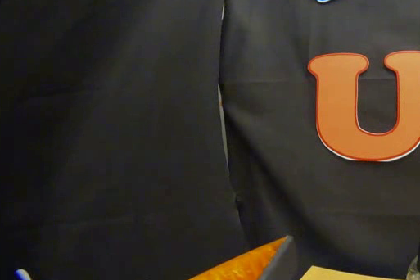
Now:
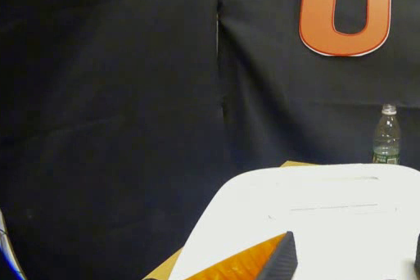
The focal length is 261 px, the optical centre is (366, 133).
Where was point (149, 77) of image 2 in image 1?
[149, 182]
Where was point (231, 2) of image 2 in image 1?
[233, 84]
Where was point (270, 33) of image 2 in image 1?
[283, 127]
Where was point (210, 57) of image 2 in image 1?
[217, 153]
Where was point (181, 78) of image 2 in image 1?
[186, 180]
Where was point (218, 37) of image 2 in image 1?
[224, 130]
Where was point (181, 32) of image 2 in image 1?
[178, 126]
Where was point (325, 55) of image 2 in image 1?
[350, 159]
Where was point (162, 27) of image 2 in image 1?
[154, 122]
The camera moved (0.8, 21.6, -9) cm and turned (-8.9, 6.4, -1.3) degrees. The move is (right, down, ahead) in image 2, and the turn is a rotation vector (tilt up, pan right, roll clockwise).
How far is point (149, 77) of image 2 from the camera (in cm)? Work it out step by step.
In image 1: (149, 182)
Lens distortion: too large to triangulate
Estimated depth ≈ 48.6 cm
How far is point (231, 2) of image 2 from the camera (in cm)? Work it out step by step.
In image 1: (233, 84)
Lens distortion: too large to triangulate
Estimated depth ≈ 64.1 cm
